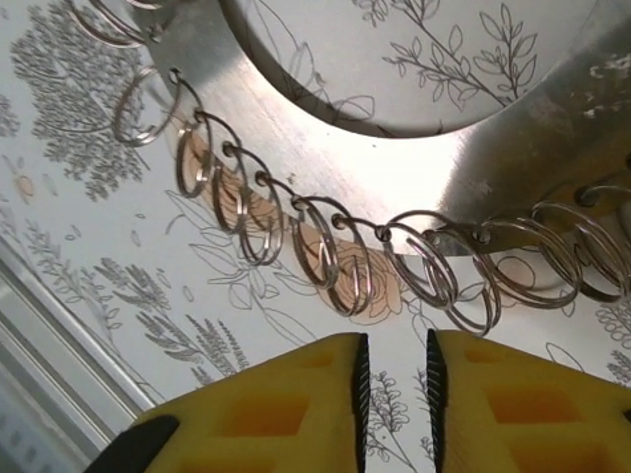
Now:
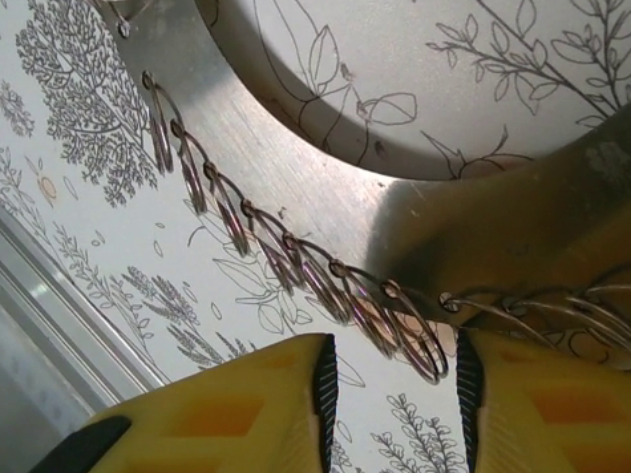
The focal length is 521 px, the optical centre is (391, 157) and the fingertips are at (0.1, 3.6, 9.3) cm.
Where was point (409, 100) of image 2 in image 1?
[369, 101]
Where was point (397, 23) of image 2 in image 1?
[361, 42]
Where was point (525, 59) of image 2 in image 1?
[455, 70]
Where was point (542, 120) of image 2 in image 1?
[467, 115]
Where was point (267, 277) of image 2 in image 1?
[240, 257]
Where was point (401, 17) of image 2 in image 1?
[365, 38]
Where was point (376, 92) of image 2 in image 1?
[343, 95]
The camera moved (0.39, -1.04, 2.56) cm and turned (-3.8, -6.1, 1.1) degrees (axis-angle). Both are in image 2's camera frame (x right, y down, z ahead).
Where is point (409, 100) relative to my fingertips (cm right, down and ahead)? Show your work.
Same point in image 1: (369, 101)
Lens distortion: small
Without the rotation = (369, 101) rotated by (3.8, 6.1, -1.1) degrees = (423, 66)
Disparity in y = 66 − 100 = -34 px
Pixels from centre = 66 − 157 = -91 px
Depth = (focal length × move down − pixels from centre × move ahead) ÷ disparity = (521 × (-1.04) − (-91) × 2.56) ÷ (-34) = (-541.84 − (-232.96)) ÷ (-34) = -308.88 ÷ (-34) = 9.1 cm
Right of the camera = (x − centre x) × depth ÷ focal length = (409 − 391) × 9.1 ÷ 521 = 0.3 cm
Down from the camera = (y − centre y) × depth ÷ focal length = (100 − 157) × 9.1 ÷ 521 = -1.0 cm
Offset = (right, down, depth) − fingertips = (0.3, -1.0, 9.1) − (0.1, 3.6, 9.3) = (0.2, -4.6, -0.2) cm
Between the fingers? no
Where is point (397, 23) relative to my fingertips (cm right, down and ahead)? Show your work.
Same point in image 1: (361, 42)
Lens distortion: small
Without the rotation = (361, 42) rotated by (3.8, 6.1, -1.1) degrees = (414, 5)
Disparity in y = 5 − 23 = -18 px
Pixels from centre = 5 − 157 = -152 px
Depth = (focal length × move down − pixels from centre × move ahead) ÷ disparity = (521 × (-1.04) − (-152) × 2.56) ÷ (-18) = (-541.84 − (-389.12)) ÷ (-18) = -152.72 ÷ (-18) = 8.5 cm
Right of the camera = (x − centre x) × depth ÷ focal length = (397 − 391) × 8.5 ÷ 521 = 0.1 cm
Down from the camera = (y − centre y) × depth ÷ focal length = (23 − 157) × 8.5 ÷ 521 = -2.2 cm
Offset = (right, down, depth) − fingertips = (0.1, -2.2, 8.5) − (0.1, 3.6, 9.3) = (0.0, -5.8, -0.8) cm
Between the fingers? no
